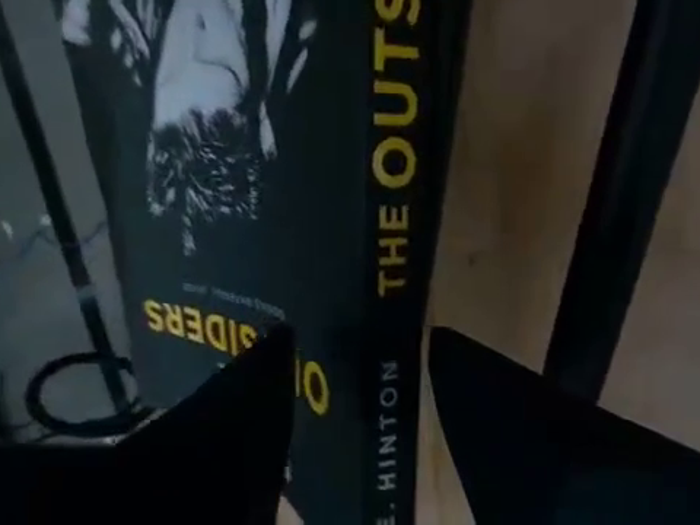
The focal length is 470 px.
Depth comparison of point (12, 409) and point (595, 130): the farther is point (12, 409).
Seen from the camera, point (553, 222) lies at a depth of 14.6 cm.
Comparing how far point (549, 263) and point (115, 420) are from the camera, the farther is point (115, 420).
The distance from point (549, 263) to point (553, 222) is 1.3 cm.
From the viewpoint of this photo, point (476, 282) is 15.9 cm away.
